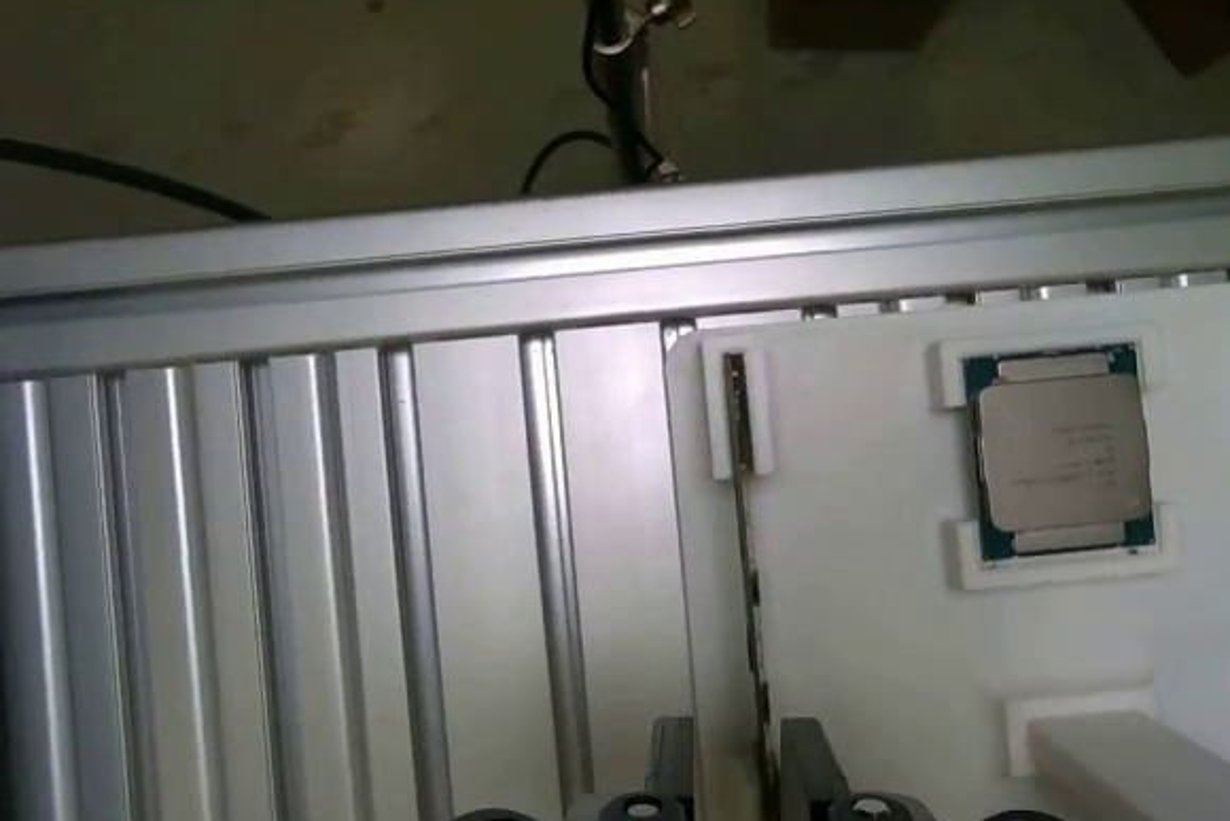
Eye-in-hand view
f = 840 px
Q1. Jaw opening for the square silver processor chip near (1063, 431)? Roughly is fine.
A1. 4 cm

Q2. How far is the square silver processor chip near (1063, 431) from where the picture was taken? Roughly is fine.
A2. 21 cm

